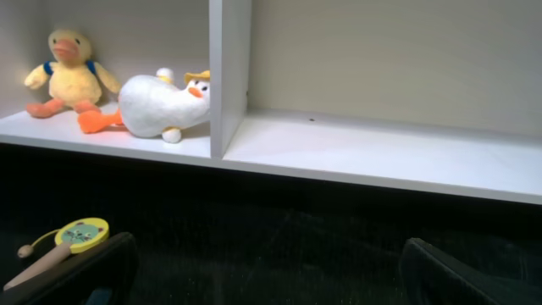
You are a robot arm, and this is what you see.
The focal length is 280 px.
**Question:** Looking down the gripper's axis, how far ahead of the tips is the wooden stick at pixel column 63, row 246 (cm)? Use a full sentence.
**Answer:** Counting only the direction the gripper points, the wooden stick at pixel column 63, row 246 is ahead of the jaw tips by 12.1 cm.

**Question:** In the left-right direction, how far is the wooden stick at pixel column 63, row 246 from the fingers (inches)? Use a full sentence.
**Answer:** Lining my fingers up with the wooden stick at pixel column 63, row 246 takes a sideways move of 8.2 in to the left.

